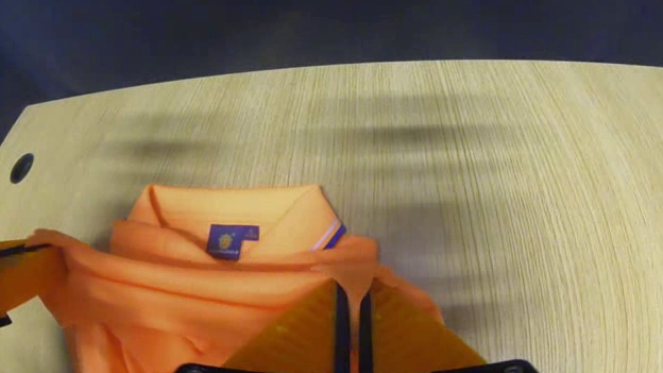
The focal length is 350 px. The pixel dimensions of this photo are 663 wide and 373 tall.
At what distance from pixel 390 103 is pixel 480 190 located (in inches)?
4.31

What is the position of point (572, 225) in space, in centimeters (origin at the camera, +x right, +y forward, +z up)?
(16.7, 19.5, -3.8)

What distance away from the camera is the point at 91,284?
7.64 inches

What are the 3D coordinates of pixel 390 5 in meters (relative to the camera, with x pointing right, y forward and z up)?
(0.046, 0.229, 0.159)

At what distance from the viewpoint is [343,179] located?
0.24 m

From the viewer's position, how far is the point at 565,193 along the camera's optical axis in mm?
207

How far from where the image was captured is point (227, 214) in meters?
0.24

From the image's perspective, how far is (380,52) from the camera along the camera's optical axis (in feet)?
0.92

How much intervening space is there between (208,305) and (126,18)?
284mm

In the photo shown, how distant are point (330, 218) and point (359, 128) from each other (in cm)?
8.7

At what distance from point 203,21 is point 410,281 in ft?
0.93

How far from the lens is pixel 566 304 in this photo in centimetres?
17.1

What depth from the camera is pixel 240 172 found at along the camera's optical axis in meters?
0.26

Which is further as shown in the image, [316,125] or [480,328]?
[316,125]

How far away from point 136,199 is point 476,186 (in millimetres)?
275

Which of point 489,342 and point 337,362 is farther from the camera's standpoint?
point 489,342

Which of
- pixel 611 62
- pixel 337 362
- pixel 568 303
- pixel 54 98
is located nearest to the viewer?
pixel 337 362

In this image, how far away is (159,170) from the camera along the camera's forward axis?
0.27 metres

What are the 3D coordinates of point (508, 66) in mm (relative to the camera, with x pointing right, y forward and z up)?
(167, 271, 124)

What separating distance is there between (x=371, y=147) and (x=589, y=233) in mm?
180

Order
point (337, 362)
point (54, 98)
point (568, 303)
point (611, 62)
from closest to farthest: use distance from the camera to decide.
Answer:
point (337, 362) < point (568, 303) < point (611, 62) < point (54, 98)

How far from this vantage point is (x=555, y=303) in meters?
0.17
